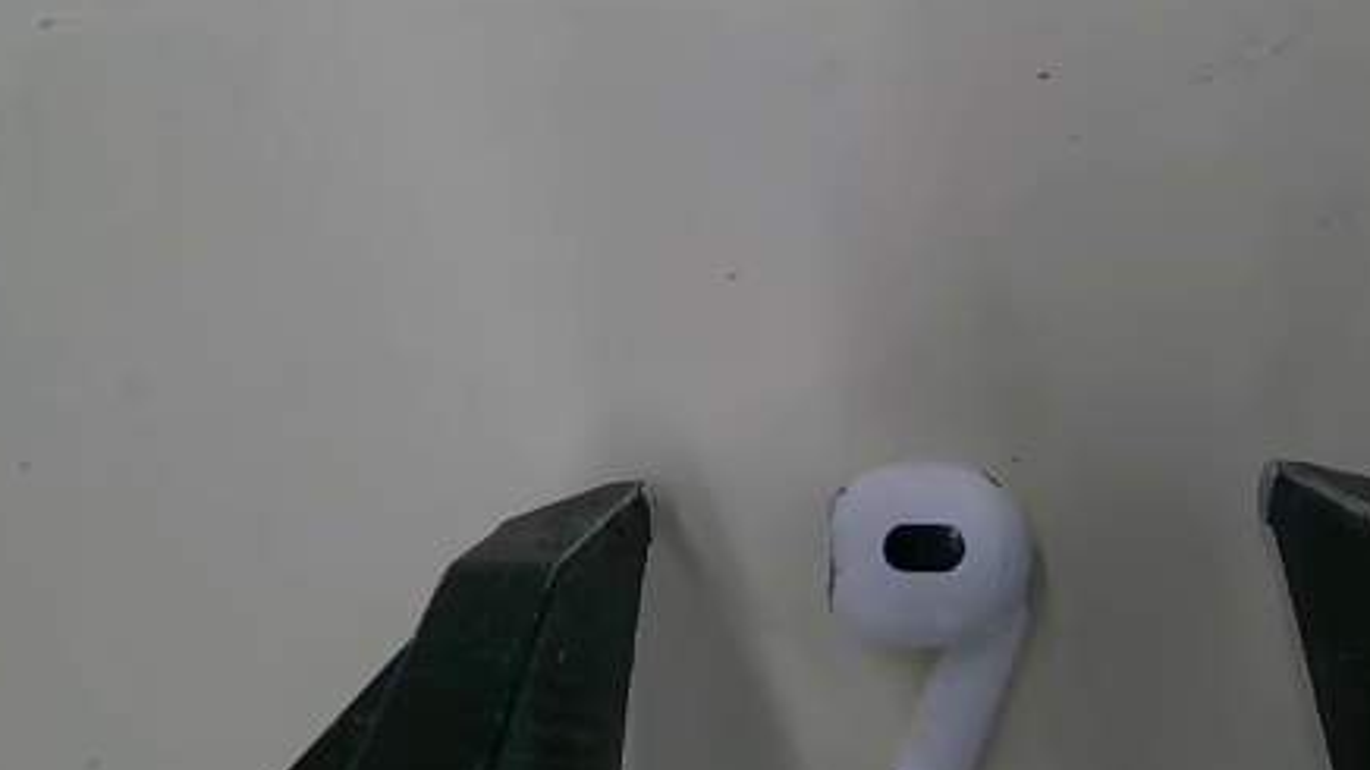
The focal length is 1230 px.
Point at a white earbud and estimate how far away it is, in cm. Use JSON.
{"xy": [934, 557], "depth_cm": 10.4}
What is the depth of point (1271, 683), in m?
0.11
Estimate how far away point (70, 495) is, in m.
0.11
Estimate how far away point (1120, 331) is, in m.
0.11
